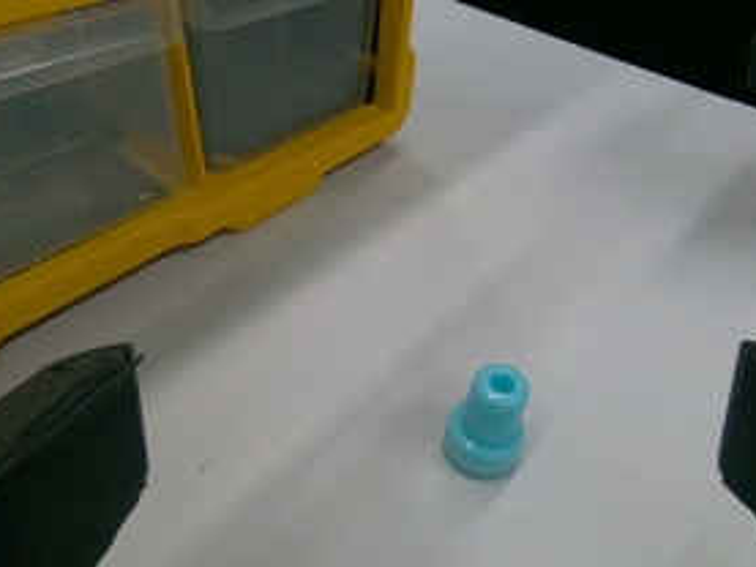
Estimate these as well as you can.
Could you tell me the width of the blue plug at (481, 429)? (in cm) Somewhere near 2.4 centimeters.
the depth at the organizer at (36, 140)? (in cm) The camera is 19.6 centimeters from the organizer at (36, 140).
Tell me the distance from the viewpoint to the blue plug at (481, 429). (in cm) 18.6 centimeters from the camera.
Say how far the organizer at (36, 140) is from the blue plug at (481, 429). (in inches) 6.9 inches
